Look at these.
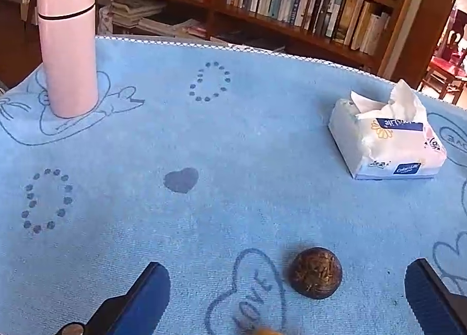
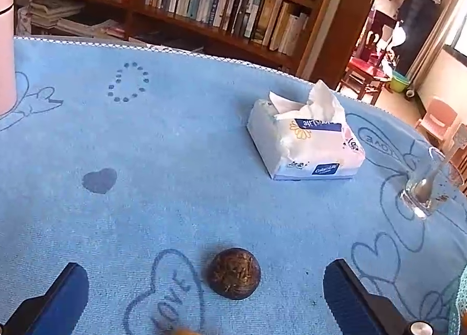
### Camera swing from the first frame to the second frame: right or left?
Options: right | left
right

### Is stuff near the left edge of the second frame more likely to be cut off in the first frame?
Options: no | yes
no

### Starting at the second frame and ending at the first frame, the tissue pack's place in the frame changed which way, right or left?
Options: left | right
right

